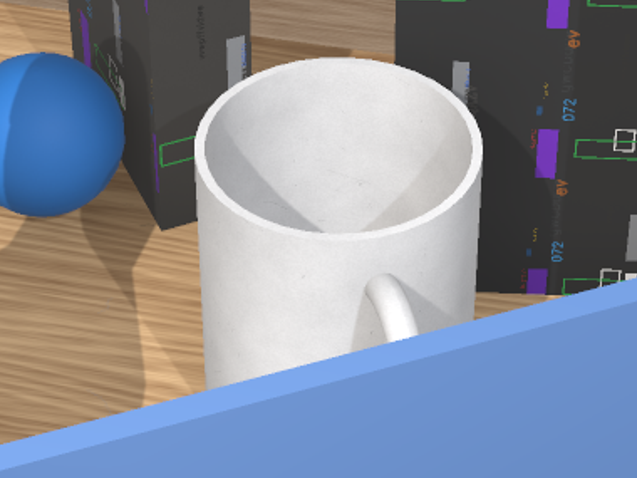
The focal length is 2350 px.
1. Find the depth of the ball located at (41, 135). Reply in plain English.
Close to 0.789 meters.
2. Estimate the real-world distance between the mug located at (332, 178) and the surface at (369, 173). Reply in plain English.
~0.012 meters
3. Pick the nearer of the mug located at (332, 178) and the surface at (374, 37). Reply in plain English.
I'd say the mug located at (332, 178).
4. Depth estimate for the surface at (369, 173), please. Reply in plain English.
That's 0.757 meters.
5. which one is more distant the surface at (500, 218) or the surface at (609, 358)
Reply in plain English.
The surface at (500, 218) sits farther back.
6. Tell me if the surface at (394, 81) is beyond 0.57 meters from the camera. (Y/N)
Y
